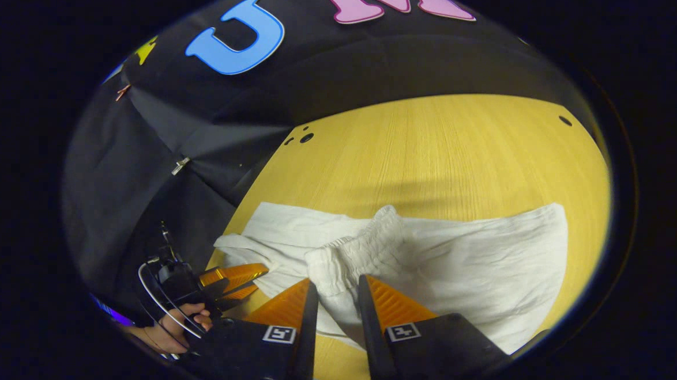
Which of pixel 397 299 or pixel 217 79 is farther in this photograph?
pixel 217 79

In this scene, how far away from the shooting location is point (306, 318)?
0.078 m

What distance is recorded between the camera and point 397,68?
0.351 metres

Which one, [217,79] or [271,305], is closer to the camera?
[271,305]

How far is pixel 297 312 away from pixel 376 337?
47mm

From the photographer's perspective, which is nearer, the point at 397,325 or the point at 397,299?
the point at 397,325

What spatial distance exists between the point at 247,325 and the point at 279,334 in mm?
18

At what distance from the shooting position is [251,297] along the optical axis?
0.238 metres

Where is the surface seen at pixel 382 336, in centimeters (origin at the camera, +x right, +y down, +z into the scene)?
(2.2, 7.9, 5.9)

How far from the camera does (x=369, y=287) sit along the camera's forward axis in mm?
114

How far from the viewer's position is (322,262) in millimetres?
133

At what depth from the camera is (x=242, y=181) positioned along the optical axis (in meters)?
0.759

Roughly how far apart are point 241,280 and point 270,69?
54.5 cm

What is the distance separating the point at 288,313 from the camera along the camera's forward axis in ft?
0.263

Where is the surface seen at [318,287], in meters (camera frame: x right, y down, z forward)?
(-0.016, 0.086, 0.126)

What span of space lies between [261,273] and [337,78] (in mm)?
529

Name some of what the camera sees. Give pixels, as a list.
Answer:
- dark booth wall [195,132]
- gathered elastic waist [363,250]

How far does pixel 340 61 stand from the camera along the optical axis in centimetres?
35.2
